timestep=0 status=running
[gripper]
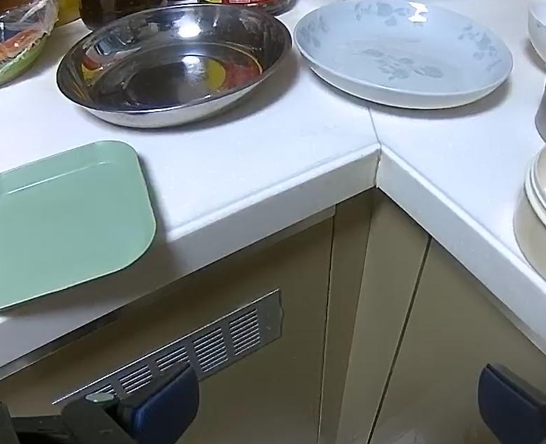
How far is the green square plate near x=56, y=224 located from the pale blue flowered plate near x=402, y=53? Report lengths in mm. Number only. 350
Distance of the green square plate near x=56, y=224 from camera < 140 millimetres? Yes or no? no
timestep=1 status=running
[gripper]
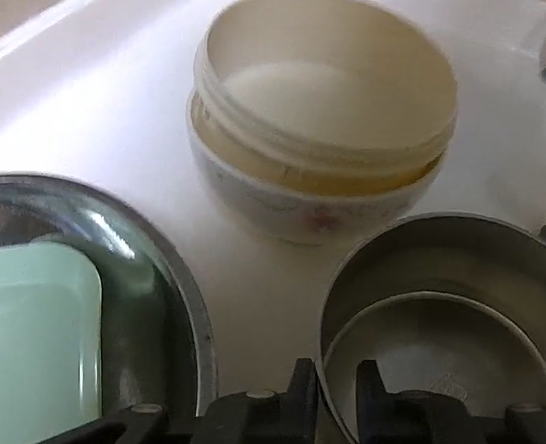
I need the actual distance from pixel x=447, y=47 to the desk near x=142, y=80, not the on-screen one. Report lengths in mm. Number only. 277
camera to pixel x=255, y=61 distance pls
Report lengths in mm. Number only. 268
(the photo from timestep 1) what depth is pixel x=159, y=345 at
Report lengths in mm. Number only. 180
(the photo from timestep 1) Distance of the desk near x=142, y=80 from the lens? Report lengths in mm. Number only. 371
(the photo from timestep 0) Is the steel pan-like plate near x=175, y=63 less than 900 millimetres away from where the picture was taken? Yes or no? yes
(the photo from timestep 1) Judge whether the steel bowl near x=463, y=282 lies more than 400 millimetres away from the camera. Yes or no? no
